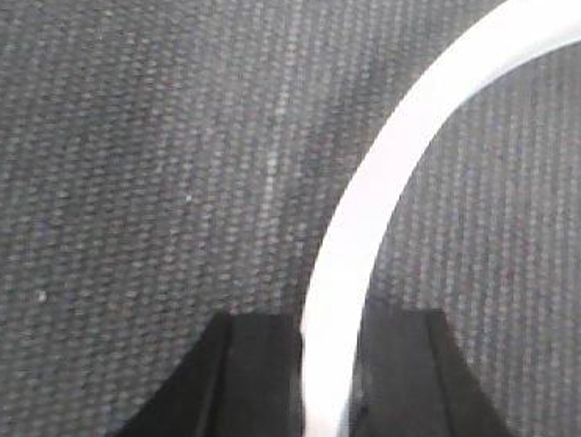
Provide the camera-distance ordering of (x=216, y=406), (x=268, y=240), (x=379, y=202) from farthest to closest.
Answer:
(x=268, y=240) → (x=379, y=202) → (x=216, y=406)

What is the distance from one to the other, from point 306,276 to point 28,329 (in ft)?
0.148

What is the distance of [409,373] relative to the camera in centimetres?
9.7

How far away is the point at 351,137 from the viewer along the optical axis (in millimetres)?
140

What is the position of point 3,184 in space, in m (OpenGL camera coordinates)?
(-0.048, 0.006, -0.131)

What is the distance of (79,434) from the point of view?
12.6 centimetres

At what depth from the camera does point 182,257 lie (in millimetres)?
133

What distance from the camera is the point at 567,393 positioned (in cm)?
13.8

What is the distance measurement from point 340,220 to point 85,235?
4.6 centimetres

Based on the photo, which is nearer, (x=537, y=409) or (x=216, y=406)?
(x=216, y=406)

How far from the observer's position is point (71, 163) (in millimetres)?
133

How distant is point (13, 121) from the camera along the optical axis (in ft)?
0.435

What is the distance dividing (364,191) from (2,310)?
0.061m

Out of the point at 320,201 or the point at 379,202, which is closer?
the point at 379,202

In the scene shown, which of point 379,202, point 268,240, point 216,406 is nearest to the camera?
point 216,406

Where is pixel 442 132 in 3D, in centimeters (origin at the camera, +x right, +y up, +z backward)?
(2.8, 1.6, -14.2)

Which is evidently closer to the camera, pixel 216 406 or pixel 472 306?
pixel 216 406

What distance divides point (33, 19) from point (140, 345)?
0.060 m

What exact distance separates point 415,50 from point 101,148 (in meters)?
0.061

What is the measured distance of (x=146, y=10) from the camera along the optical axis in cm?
13.9

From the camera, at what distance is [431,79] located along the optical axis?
11.7cm

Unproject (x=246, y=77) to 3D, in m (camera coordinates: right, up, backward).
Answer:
(-0.008, 0.026, -0.139)

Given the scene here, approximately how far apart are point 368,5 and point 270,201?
0.043 metres
